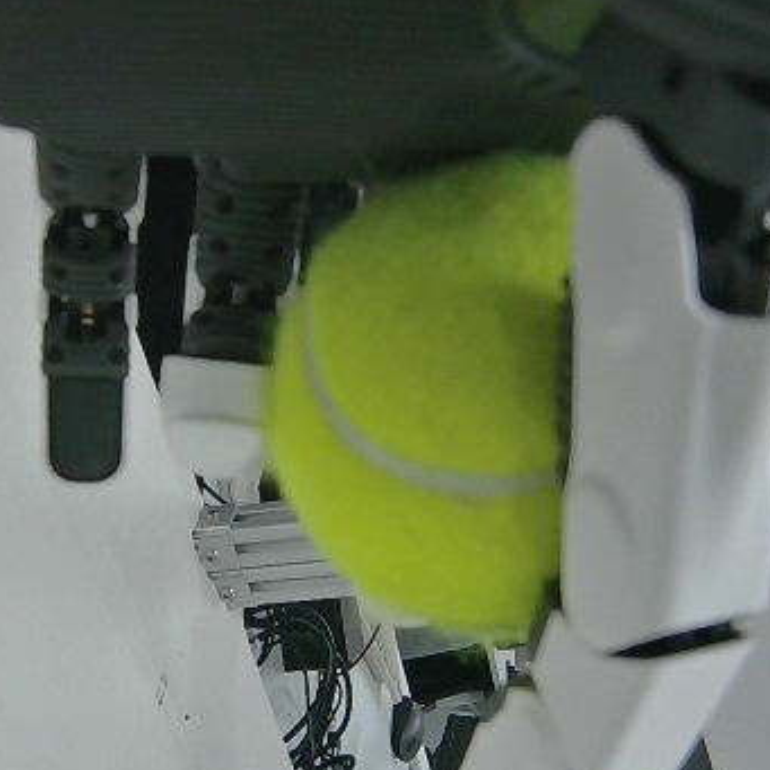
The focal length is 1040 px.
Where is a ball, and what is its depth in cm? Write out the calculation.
Location: (421, 351)
Opposite edges: (410, 610), (425, 174)
Size in pixels = sqrt((425 - 410)**2 + (610 - 174)**2) = 436 px
True size ~ 4.7 cm
Distance = focal length * true size / size in pixels = 1040 * 4.7 / 436 = 11.2 cm
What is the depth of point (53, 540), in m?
0.499
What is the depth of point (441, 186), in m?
0.106
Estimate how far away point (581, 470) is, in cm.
9.0
